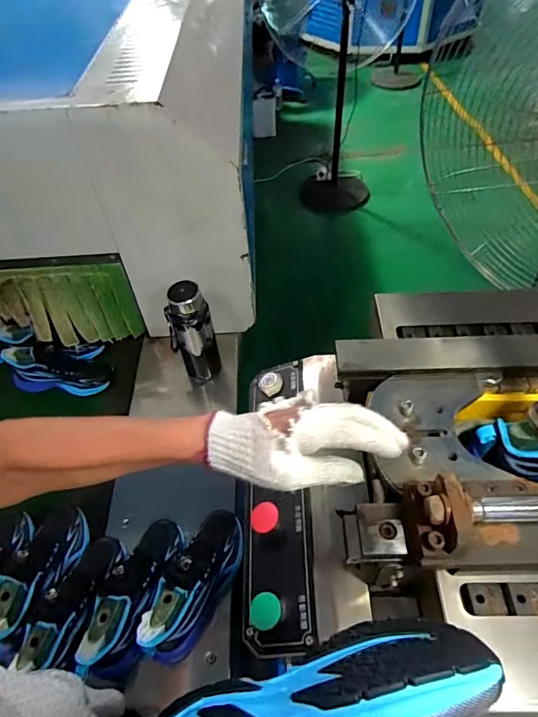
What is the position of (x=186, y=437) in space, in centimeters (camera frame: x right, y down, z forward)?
(-7.8, 7.5, 43.7)

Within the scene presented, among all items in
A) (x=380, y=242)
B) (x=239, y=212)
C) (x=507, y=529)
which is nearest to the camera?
(x=507, y=529)

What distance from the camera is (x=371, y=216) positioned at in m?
2.65

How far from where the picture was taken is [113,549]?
2.554ft

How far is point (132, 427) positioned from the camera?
44.7 cm

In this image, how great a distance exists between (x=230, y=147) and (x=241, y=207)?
0.393 feet

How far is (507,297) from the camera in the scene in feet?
2.37

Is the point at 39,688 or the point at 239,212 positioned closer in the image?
the point at 39,688

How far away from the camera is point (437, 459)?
0.53m

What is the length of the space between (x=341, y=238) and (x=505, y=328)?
219.5cm

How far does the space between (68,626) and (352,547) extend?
47.3cm

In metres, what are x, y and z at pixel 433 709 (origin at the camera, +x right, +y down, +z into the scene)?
(0.089, 0.190, 0.249)

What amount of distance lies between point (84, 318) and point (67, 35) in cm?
109.7

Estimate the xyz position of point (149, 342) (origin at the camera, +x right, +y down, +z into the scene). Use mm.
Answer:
(-297, -40, 1146)

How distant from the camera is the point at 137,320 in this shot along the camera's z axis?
112.0 cm

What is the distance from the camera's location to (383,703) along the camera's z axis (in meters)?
0.25

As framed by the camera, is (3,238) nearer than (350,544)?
No

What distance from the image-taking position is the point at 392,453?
41.0 centimetres

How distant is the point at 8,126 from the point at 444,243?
2265 millimetres

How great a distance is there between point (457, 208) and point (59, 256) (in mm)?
875

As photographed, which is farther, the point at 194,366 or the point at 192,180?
the point at 194,366

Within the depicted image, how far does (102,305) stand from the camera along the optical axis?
3.553ft

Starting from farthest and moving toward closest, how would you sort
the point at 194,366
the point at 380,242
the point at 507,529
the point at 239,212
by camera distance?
the point at 380,242, the point at 194,366, the point at 239,212, the point at 507,529
